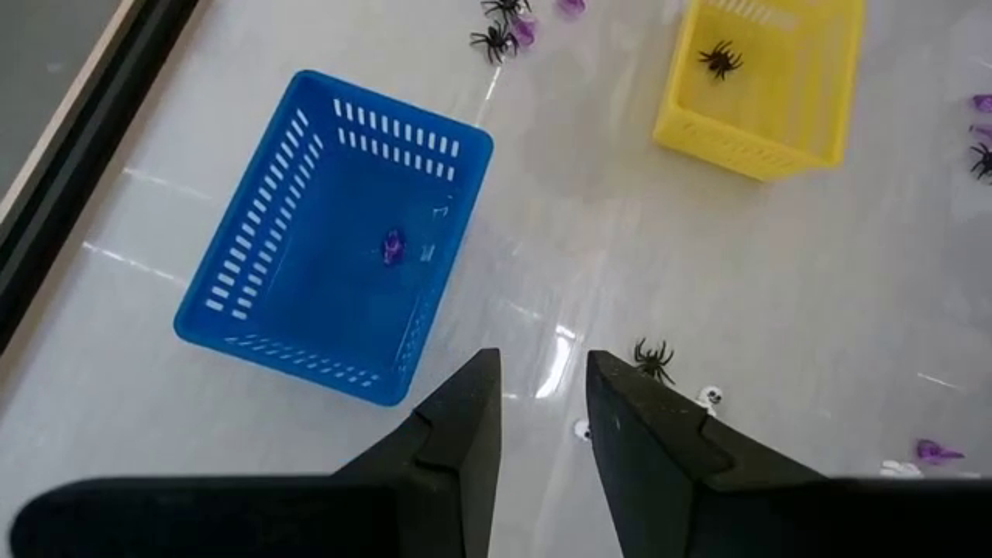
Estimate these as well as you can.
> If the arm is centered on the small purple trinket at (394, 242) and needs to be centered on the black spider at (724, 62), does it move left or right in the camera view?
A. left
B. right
B
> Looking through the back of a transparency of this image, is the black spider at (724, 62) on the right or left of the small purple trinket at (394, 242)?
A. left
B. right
A
